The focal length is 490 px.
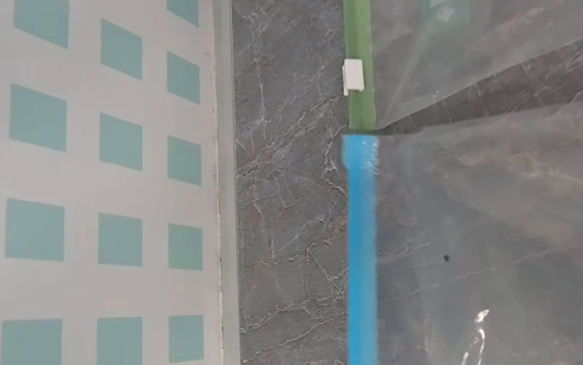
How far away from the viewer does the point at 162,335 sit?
0.33 meters

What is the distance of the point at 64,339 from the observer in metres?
0.28

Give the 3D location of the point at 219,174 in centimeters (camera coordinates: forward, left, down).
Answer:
(38.5, 5.2, -0.4)

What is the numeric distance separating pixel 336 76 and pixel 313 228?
0.08 meters

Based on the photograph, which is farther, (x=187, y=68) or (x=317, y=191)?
(x=187, y=68)

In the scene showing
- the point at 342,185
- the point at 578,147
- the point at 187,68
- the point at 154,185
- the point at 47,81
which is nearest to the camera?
the point at 578,147

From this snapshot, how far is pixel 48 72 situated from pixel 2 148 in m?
0.05

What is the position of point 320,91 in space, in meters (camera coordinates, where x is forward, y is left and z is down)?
(0.273, -0.018, -0.045)

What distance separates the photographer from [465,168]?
21.1 cm

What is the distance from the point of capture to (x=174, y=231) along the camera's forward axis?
0.35 metres

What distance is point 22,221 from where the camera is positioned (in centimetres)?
27.9

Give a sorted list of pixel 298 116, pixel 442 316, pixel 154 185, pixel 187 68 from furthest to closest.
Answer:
pixel 187 68, pixel 154 185, pixel 298 116, pixel 442 316

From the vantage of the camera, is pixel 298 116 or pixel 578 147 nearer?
pixel 578 147

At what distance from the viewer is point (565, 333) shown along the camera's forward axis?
6.81 inches

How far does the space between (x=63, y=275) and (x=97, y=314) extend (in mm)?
29

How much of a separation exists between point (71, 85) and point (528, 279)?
0.28 m

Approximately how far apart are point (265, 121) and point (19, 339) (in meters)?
0.17

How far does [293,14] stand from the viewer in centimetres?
29.7

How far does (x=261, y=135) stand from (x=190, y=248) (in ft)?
0.36

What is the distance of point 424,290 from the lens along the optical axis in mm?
214

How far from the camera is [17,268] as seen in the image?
10.65 inches

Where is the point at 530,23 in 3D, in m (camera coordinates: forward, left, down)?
(0.204, -0.100, -0.061)

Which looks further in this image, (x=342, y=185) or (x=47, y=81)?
(x=47, y=81)
